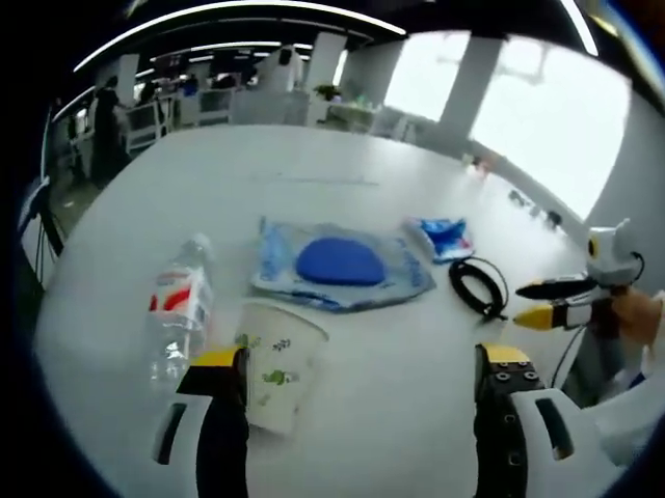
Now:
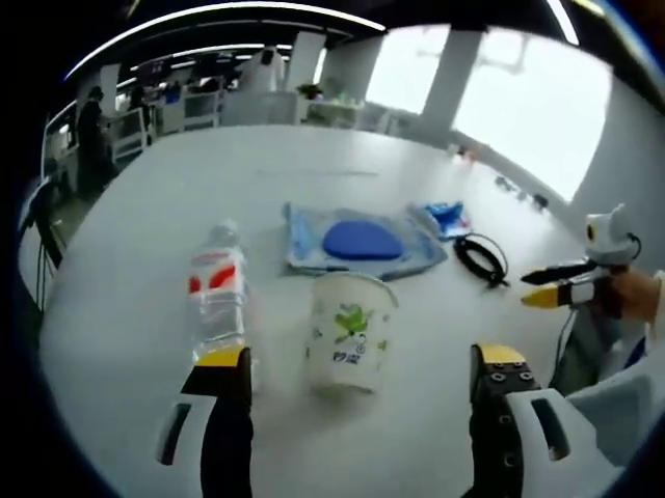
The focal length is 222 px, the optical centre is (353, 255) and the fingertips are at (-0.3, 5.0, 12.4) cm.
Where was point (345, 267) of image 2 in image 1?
[313, 293]
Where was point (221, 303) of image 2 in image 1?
[173, 326]
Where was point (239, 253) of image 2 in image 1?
[200, 274]
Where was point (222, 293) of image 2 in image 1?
[174, 316]
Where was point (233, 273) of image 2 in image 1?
[187, 296]
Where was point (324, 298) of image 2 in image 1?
[250, 333]
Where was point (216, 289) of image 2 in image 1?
[169, 312]
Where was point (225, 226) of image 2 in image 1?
[196, 241]
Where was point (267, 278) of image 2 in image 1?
[234, 297]
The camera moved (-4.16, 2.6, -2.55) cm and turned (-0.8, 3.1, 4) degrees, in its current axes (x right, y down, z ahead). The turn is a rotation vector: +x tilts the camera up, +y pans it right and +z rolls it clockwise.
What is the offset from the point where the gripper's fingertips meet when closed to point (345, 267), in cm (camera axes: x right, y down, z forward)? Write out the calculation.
Match in image 1: (313, 293)
Lens distortion: small
With the camera's turn undone = (313, 293) rotated by (0.8, -3.1, -4) degrees = (303, 293)
Parallax in x = 303 - 345 = -42 px
Pixels from centre = 303 - 353 = -50 px
Depth = (focal length × move right - pixels from centre × move ahead) / parallax = (222 × (-4.16) - (-50) × (-2.55)) / (-42) = (-923.52 - 127.5) / (-42) = -1051.02 / (-42) = 25.0 cm
Right of the camera = (x - centre x) × depth / focal length = (345 - 353) × 25.0 / 222 = -0.9 cm
Down from the camera = (y - centre y) × depth / focal length = (267 - 255) × 25.0 / 222 = 1.4 cm
Offset = (right, down, depth) - fingertips = (-0.9, 1.4, 25.0) - (-0.3, 5.0, 12.4) = (-0.6, -3.6, 12.6) cm
Between the fingers? no
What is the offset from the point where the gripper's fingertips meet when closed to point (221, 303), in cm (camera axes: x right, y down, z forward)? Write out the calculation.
Match in image 1: (173, 326)
Lens distortion: too large to triangulate
Depth ≈ 13.8 cm
Right of the camera ≈ -9.6 cm
Down from the camera ≈ 3.5 cm
Offset = (right, down, depth) - fingertips = (-9.6, 3.5, 13.8) - (-0.3, 5.0, 12.4) = (-9.3, -1.5, 1.4) cm
Between the fingers? no
